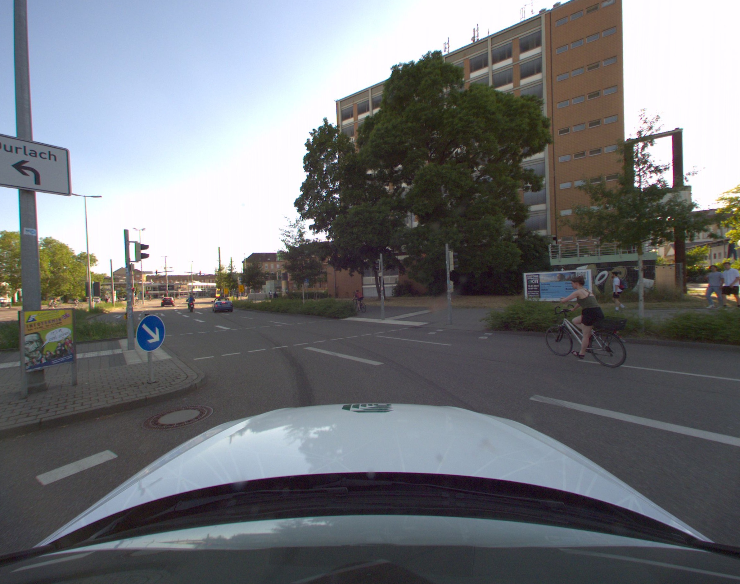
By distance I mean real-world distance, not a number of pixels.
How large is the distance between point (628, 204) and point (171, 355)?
12.8 meters

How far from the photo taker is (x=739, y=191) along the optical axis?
1284 inches

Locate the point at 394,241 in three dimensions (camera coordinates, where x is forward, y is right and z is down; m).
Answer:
(21.59, 1.76, -3.58)

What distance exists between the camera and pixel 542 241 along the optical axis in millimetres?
26241

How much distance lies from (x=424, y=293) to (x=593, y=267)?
803 inches

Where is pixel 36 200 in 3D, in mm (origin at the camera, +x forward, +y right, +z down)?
(4563, -5208, -1413)

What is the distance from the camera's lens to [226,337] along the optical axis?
36.3 feet

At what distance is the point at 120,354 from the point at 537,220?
47.6m

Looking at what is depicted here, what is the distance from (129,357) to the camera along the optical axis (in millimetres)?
7576

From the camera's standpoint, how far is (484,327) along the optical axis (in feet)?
38.6

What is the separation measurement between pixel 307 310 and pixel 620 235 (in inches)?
657

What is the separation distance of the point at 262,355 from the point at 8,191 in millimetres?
5238

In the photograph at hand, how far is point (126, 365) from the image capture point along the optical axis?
6.80 metres

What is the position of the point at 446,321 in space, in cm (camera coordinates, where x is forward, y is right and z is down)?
(1400, 352, 134)

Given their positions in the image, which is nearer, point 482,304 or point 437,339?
point 437,339

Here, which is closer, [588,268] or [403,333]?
[403,333]

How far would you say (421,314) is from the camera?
16985mm

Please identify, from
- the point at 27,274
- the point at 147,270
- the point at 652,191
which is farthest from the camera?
the point at 147,270

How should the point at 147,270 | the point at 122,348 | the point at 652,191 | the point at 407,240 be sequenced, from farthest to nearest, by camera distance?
the point at 147,270 → the point at 407,240 → the point at 122,348 → the point at 652,191

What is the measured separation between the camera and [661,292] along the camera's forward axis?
51.2 feet

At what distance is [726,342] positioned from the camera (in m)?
7.40

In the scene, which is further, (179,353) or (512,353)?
(179,353)

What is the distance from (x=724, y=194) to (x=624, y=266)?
31464mm
